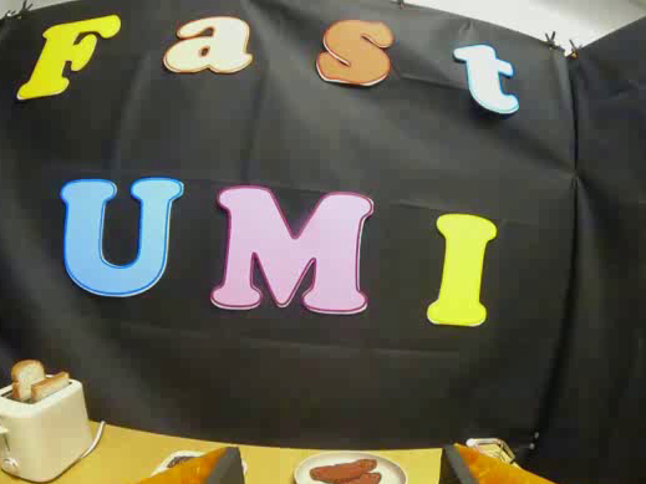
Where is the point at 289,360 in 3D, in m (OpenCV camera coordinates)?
(-0.076, 0.294, 0.853)

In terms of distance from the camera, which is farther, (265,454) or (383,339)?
(383,339)

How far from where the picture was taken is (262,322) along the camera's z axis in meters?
0.860

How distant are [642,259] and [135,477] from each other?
1199mm

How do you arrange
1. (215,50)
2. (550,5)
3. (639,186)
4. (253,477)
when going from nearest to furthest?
(253,477), (639,186), (215,50), (550,5)

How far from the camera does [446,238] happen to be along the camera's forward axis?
91.6 cm

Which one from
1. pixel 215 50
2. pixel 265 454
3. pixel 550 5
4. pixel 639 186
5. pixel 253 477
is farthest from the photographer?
pixel 550 5

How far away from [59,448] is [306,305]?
0.611 meters

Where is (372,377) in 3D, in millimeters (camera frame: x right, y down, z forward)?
(109, 346, 859)

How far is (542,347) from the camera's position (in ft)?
2.954

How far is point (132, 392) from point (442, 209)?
0.882m

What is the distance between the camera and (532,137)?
38.53 inches

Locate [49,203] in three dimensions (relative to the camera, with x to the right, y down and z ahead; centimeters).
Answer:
(-69.4, -13.3, 86.5)

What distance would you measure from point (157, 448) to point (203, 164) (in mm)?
712

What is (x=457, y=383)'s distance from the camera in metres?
0.871

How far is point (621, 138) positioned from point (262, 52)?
38.32 inches

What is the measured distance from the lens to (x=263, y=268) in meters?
0.876

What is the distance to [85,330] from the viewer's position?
32.73 inches

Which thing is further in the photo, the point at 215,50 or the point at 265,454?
the point at 215,50

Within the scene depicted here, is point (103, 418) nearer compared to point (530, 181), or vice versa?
point (103, 418)

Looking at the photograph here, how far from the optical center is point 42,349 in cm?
81.3

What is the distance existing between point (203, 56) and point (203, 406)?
0.979 meters

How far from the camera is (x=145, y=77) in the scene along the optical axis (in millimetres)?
912
